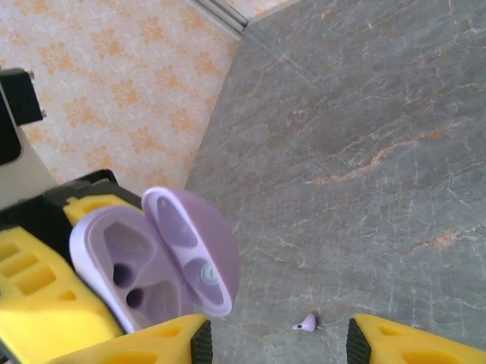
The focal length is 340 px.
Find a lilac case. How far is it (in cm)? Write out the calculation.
Pixel: (168, 257)
Endpoints: (76, 271), (236, 243)
Apparent size = √((236 − 76)² + (271 − 243)²) = 162 px
Real size ≈ 5.1 cm
Depth = focal length × real size / apparent size = 340 × 5.1 / 162 = 10.7 cm
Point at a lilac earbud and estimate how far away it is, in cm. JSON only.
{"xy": [307, 325], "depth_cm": 33.4}
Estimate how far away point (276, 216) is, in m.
0.441
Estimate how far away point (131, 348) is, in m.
0.070
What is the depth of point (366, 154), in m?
0.360
